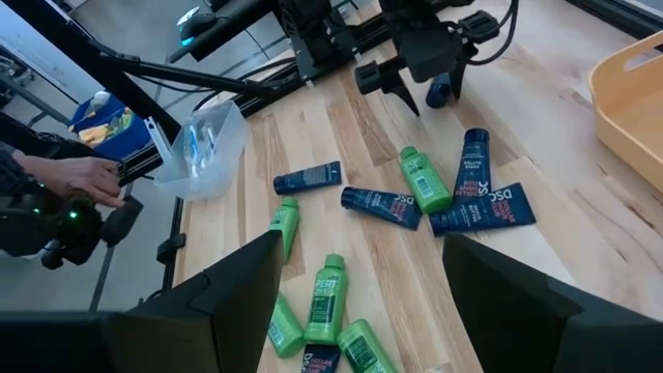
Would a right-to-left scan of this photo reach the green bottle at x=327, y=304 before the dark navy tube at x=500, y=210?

No

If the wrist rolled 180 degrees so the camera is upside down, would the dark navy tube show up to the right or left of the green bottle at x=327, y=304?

Left

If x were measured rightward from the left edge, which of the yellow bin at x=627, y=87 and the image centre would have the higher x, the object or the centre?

The object

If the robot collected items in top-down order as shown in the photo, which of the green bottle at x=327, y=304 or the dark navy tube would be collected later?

The green bottle

